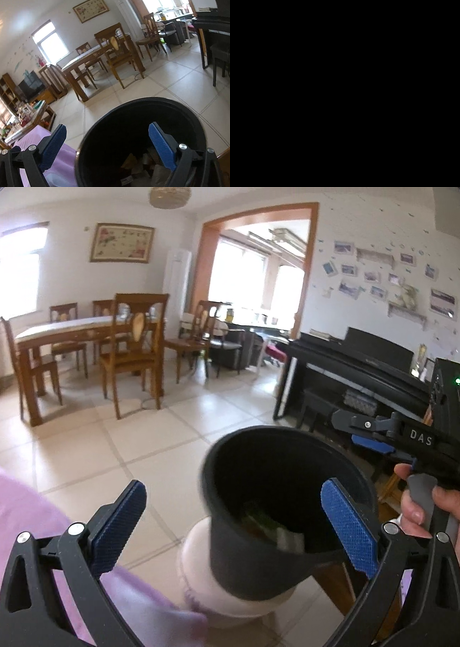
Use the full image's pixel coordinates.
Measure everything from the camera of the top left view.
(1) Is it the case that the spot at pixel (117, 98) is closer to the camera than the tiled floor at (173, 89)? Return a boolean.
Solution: False
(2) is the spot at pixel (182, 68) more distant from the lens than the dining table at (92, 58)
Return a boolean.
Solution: False
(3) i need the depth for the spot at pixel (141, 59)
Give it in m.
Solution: Estimated at 2.555 meters.
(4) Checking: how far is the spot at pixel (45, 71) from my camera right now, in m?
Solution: Depth: 2.943 meters.
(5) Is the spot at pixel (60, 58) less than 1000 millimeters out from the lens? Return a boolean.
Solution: False
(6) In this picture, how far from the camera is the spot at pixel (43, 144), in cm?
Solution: It's 6.7 centimeters away.
